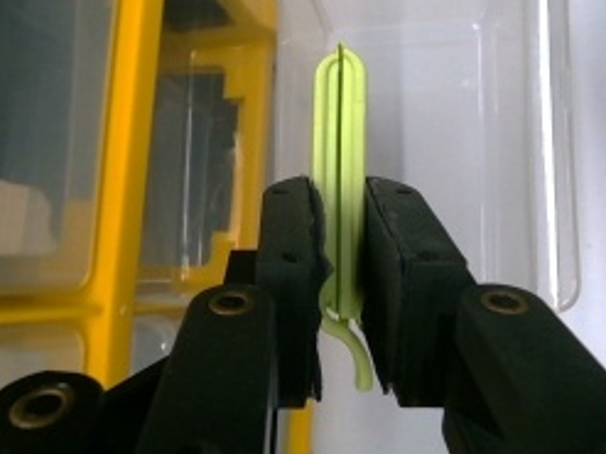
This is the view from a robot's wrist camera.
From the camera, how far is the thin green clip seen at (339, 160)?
Roughly 0.095m.
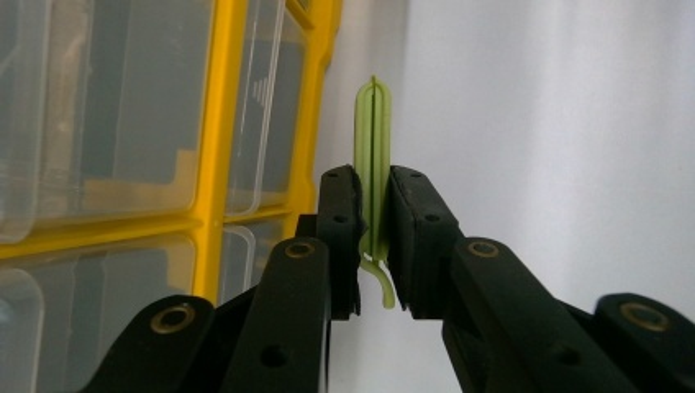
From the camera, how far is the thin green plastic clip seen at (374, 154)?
Roughly 0.091m.
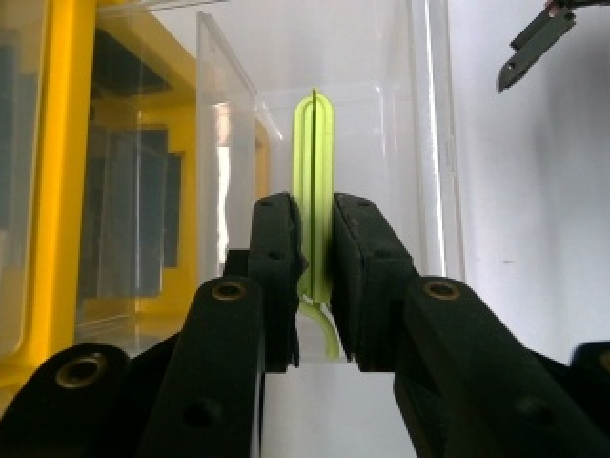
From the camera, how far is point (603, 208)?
Roughly 0.287m.
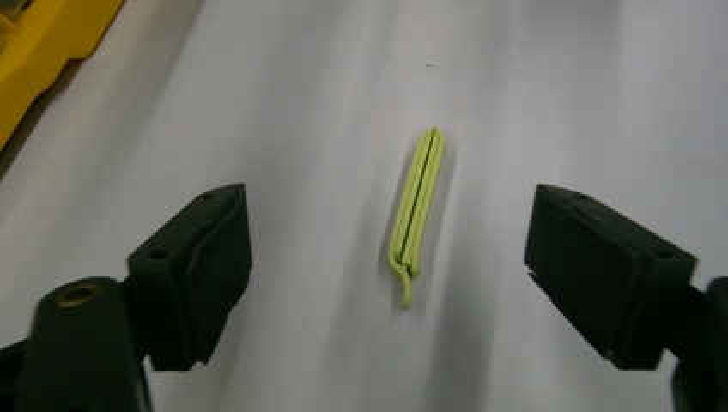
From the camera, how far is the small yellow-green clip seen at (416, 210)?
Roughly 0.138m.
